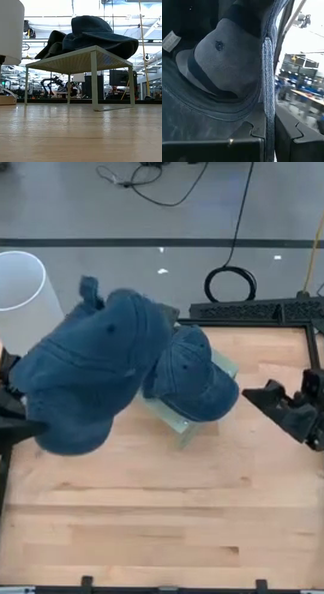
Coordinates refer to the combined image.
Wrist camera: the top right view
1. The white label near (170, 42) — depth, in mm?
roughly 189mm
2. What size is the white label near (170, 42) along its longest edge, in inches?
roughly 1.0in
